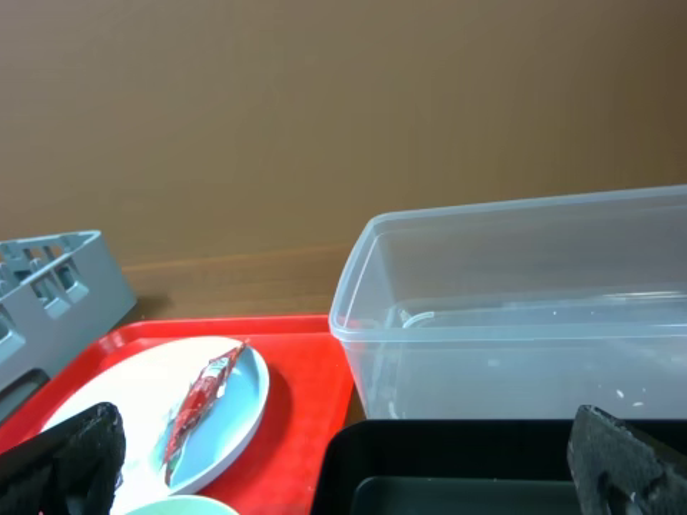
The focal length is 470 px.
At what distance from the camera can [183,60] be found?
56.7 cm

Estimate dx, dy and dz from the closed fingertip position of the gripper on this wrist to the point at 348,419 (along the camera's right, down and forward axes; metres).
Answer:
(0.003, 0.083, 0.241)

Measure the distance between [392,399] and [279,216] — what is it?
397 mm

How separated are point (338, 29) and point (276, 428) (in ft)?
1.403

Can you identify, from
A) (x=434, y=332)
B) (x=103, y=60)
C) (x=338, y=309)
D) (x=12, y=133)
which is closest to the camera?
(x=434, y=332)

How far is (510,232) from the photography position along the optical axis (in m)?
0.394

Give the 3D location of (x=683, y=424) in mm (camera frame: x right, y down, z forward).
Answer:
(179, 88, 241)

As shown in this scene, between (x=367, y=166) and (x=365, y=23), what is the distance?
16.5 centimetres

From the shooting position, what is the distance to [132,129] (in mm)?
618

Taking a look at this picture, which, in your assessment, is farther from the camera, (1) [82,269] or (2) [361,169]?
(2) [361,169]

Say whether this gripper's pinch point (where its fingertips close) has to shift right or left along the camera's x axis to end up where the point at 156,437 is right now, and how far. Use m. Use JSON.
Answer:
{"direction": "left", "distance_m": 0.146}

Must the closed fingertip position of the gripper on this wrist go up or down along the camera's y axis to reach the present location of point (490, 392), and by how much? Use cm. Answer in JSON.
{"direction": "down", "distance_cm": 4.4}

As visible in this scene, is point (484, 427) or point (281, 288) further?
point (281, 288)

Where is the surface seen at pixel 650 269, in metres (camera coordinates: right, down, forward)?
(0.258, 0.010, 0.385)

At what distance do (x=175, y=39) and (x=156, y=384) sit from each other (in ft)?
1.322

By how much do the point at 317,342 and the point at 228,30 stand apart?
1.243 ft

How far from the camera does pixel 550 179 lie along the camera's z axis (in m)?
0.563

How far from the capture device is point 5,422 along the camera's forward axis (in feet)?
1.304

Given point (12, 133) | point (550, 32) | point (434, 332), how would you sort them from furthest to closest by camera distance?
point (12, 133)
point (550, 32)
point (434, 332)

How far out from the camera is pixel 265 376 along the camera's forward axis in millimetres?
374

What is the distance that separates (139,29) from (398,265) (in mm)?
432

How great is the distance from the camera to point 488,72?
0.520m

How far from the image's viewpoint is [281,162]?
60.7 centimetres

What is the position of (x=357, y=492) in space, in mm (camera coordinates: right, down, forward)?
(9, 144, 282)

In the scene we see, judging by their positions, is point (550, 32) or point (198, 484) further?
point (550, 32)

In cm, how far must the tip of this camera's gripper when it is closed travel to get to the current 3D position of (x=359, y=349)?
17.9

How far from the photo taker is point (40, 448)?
0.235 ft
